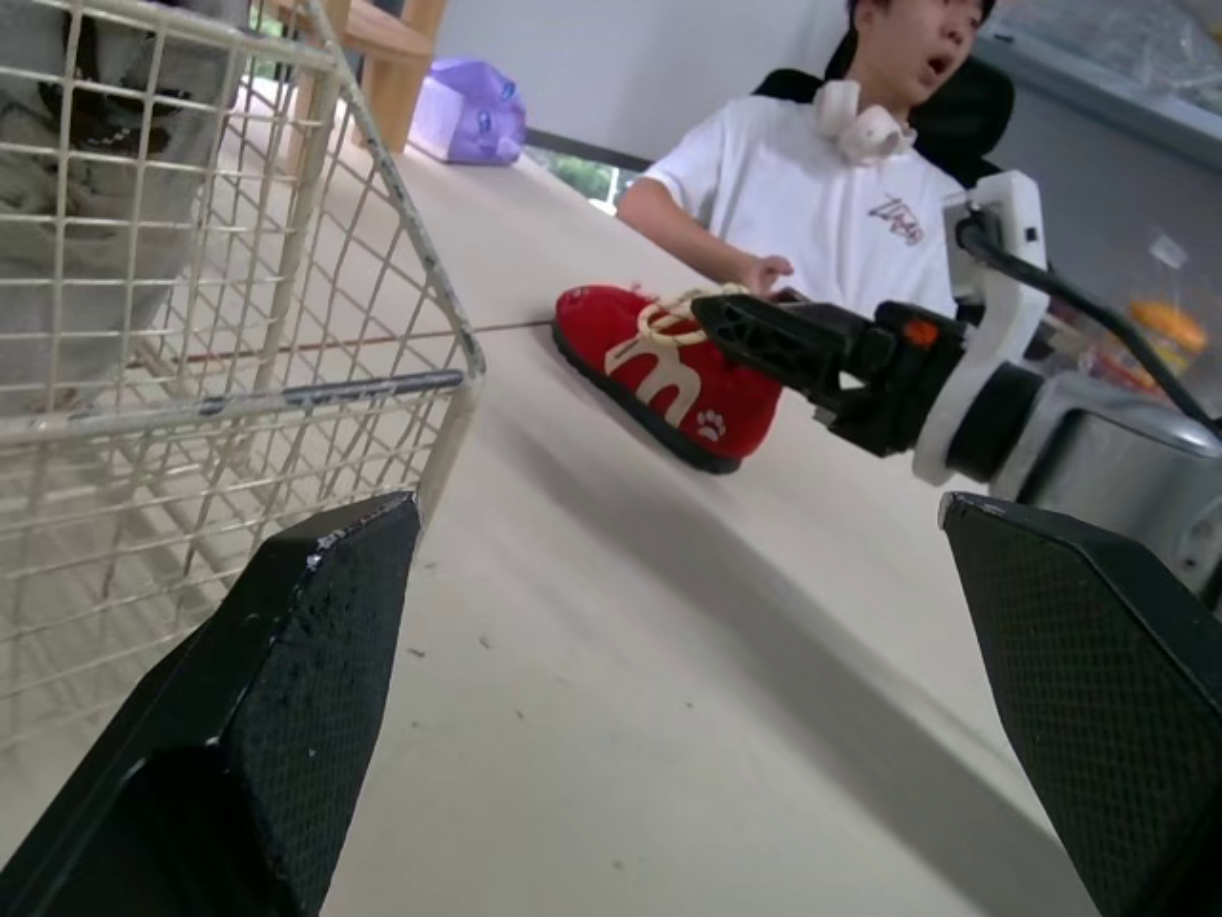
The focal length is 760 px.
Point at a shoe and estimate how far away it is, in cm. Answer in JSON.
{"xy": [642, 348], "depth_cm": 38.2}
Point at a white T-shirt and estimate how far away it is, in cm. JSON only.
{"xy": [770, 186], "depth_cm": 96.7}
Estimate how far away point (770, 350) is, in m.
0.29
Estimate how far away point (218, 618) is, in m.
0.07
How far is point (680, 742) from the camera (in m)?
0.23
